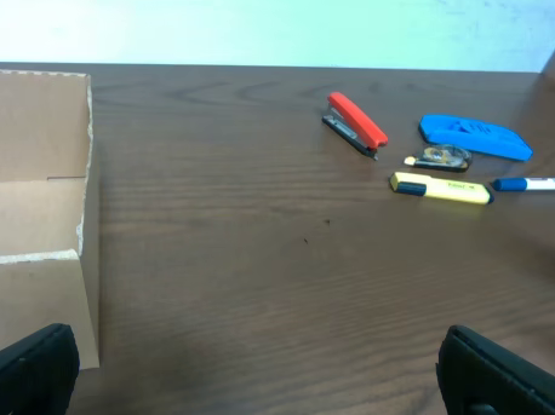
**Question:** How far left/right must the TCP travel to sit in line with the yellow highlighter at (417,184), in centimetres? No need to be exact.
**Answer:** 17 cm right

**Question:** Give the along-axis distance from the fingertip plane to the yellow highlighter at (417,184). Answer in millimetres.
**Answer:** 320 mm

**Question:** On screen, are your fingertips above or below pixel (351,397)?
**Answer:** above

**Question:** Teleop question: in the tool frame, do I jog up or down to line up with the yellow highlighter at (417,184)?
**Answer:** down

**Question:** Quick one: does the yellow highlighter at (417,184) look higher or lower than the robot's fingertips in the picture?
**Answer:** higher

